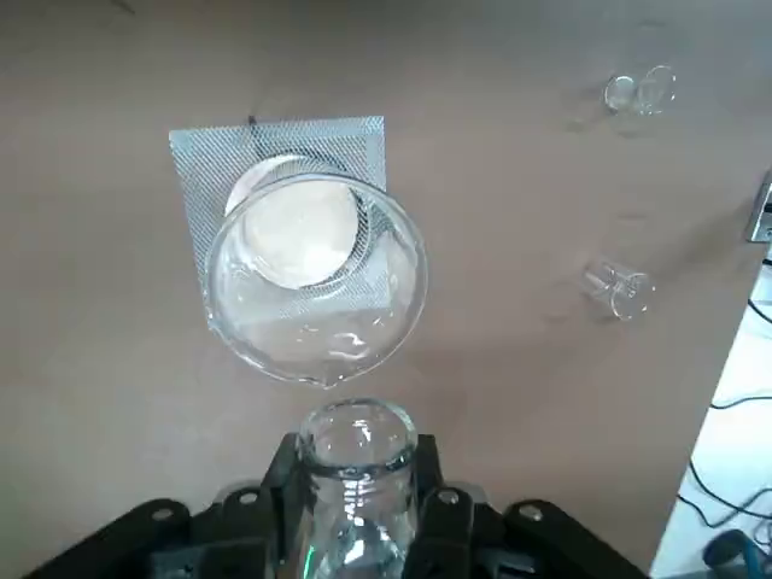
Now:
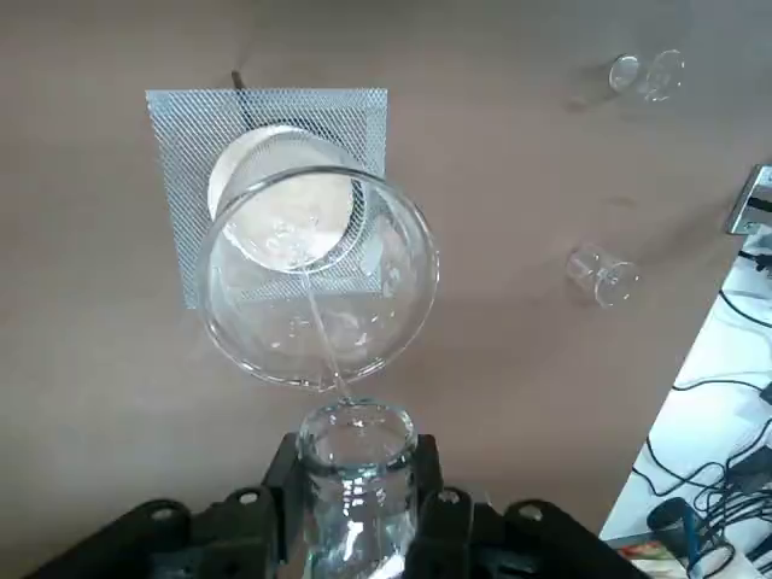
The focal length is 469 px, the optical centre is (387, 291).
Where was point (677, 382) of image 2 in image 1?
[715, 400]
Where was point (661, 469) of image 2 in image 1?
[711, 497]
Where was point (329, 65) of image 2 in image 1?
[336, 104]
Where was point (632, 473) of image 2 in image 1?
[678, 501]
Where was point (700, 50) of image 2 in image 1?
[693, 65]
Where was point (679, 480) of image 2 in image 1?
[733, 509]
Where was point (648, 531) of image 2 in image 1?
[705, 568]
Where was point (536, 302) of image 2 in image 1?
[554, 320]
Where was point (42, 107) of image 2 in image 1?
[85, 159]
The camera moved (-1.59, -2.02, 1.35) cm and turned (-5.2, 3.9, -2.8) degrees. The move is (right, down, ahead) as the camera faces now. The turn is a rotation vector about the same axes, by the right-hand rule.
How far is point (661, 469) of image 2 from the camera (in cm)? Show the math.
Match in image 1: (711, 497)
Lens distortion: small
Without the rotation = (711, 497) rotated by (5.2, -3.9, 2.8) degrees = (647, 454)
Disparity in y = 454 − 469 = -15 px
Pixels from centre = 454 − 291 = 163 px
Depth = (focal length × move down − pixels from centre × move ahead) ÷ disparity = (469 × (-2.02) − 163 × 1.35) ÷ (-15) = (-947.38 − 220.05) ÷ (-15) = -1167.43 ÷ (-15) = 77.8 cm
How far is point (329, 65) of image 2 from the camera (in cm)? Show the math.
Match in image 1: (336, 104)
Lens distortion: small
Without the rotation = (336, 104) rotated by (5.2, -3.9, 2.8) degrees = (311, 47)
Disparity in x = 311 − 329 = -18 px
Pixels from centre = 311 − 387 = -76 px
Depth = (focal length × move right − pixels from centre × move ahead) ÷ disparity = (469 × (-1.59) − (-76) × 1.35) ÷ (-18) = (-745.71 − (-102.6)) ÷ (-18) = -643.11 ÷ (-18) = 35.7 cm
